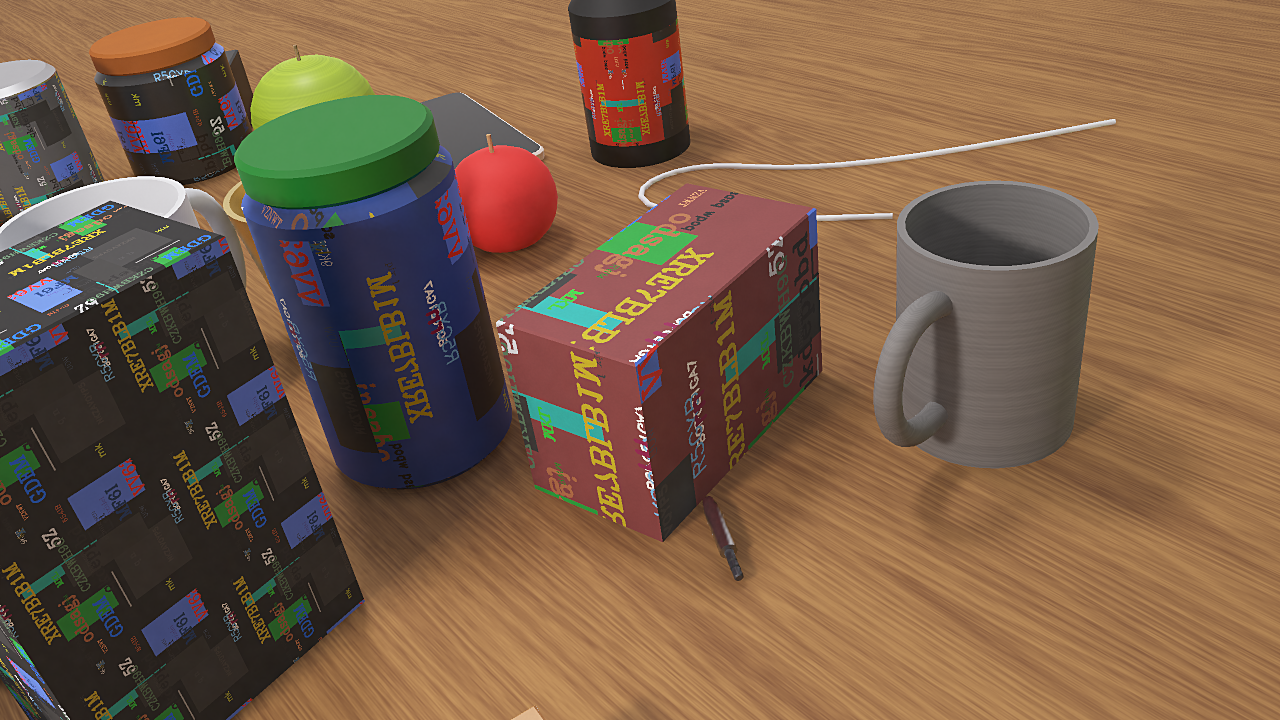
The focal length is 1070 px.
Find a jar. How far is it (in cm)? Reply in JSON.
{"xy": [171, 99], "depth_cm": 72.5}
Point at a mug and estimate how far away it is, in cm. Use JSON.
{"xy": [987, 323], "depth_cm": 37.8}
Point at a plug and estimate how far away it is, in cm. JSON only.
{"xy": [722, 535], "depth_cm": 39.2}
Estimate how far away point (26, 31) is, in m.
1.21
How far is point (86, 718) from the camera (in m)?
0.31
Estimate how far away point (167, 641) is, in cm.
33.0
